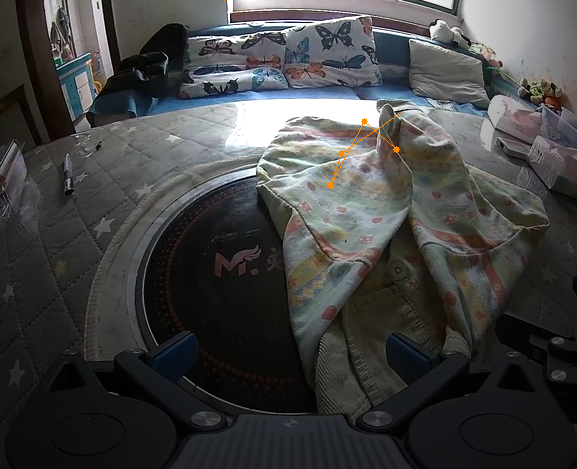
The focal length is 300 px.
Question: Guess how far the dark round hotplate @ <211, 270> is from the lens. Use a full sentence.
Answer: The dark round hotplate @ <211, 270> lies at roughly 8.6 inches from the camera.

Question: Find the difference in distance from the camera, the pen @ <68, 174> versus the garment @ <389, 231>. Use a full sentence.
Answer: The camera's distance to the pen @ <68, 174> is greater than its distance to the garment @ <389, 231> by 3.8 inches.

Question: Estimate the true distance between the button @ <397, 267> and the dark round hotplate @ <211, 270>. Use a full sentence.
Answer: The real-world distance between the button @ <397, 267> and the dark round hotplate @ <211, 270> is approximately 5.4 inches.

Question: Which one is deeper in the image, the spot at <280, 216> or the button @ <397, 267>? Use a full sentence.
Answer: Out of the button @ <397, 267> and the spot at <280, 216>, the one further from the camera is the spot at <280, 216>.

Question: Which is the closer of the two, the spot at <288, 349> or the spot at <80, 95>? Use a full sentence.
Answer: Between the spot at <288, 349> and the spot at <80, 95>, the one that comes first in depth is the spot at <288, 349>.

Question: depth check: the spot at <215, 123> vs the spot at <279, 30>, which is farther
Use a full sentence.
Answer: Of the pair the spot at <215, 123> and the spot at <279, 30>, the one farther out is the spot at <279, 30>.

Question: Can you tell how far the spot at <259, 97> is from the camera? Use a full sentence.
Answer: The distance between the lens and the spot at <259, 97> is 54.2 inches.

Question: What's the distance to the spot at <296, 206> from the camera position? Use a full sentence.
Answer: The depth of the spot at <296, 206> is 9.7 inches.

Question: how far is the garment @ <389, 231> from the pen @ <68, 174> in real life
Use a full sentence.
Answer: Measured in 3D, the distance from the pen @ <68, 174> to the garment @ <389, 231> is 15.4 inches.

